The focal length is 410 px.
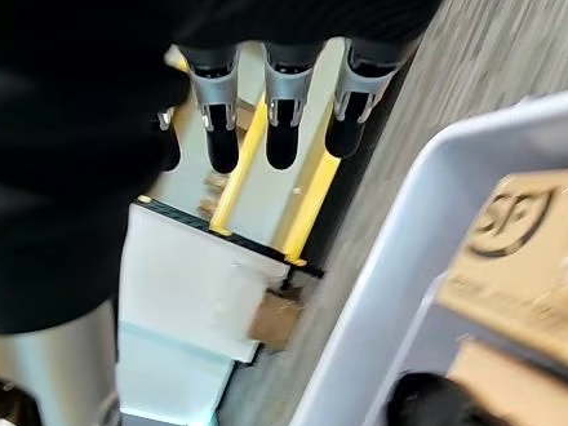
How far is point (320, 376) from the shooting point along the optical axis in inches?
18.78

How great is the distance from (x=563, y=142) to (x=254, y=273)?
55.59 inches

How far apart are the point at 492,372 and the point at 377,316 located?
5.08 inches

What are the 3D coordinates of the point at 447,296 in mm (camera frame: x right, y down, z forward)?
(151, 78, 396)

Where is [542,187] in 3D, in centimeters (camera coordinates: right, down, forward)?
(20.6, -1.9, 35.4)

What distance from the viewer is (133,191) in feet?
0.21

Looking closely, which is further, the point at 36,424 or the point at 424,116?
the point at 424,116

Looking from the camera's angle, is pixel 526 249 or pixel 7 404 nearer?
pixel 7 404

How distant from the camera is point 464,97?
1219 mm

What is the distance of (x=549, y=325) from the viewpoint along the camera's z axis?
11.70 inches

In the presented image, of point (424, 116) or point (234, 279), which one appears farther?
point (234, 279)

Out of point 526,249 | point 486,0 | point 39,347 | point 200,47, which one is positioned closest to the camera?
point 39,347

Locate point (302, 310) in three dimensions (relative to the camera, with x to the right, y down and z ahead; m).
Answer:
(0.070, 0.374, 1.557)

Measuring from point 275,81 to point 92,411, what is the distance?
11.7 centimetres

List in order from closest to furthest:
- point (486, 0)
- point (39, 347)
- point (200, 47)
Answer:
1. point (39, 347)
2. point (200, 47)
3. point (486, 0)

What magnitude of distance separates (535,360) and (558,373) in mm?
15

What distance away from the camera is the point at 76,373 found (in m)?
0.07

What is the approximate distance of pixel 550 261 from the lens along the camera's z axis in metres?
0.32

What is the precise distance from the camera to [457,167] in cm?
45.1

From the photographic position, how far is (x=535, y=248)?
335mm

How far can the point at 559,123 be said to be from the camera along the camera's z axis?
1.079ft

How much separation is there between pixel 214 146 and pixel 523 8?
1259 millimetres

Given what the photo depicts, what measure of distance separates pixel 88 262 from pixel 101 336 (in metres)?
0.02
